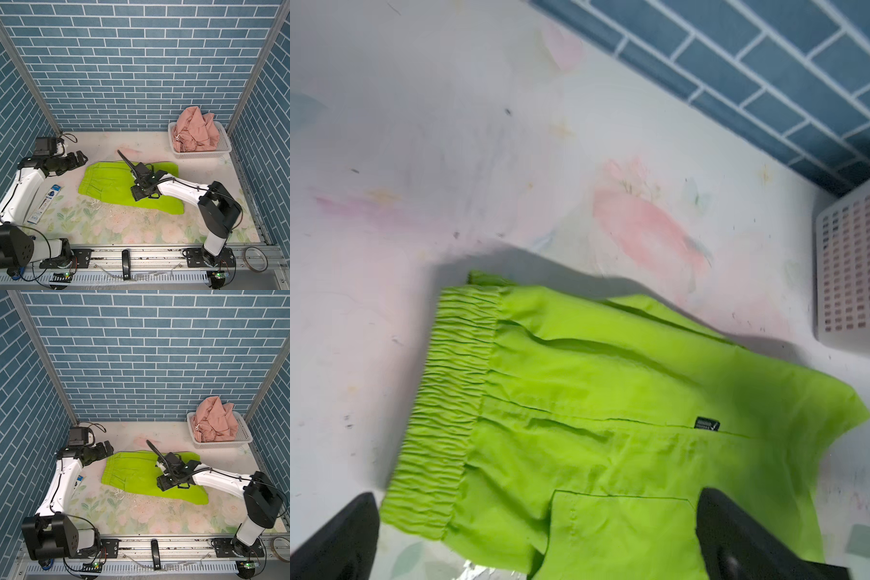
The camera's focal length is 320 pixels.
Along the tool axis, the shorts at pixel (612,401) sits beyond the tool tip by 17 cm.
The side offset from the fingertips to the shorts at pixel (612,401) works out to 7 cm right.
